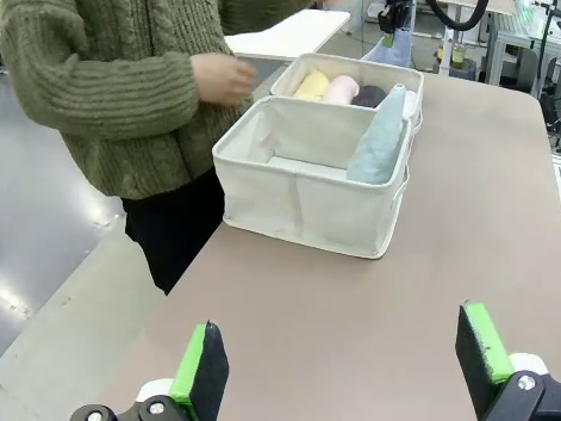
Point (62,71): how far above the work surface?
30.8 cm

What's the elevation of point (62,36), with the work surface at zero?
34.7 cm

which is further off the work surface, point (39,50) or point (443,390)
point (39,50)

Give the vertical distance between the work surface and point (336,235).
3.7 cm

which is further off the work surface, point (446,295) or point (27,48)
point (27,48)

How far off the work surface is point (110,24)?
33.6 cm

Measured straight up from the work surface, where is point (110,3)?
36.8 cm

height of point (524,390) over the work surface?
40.6 cm

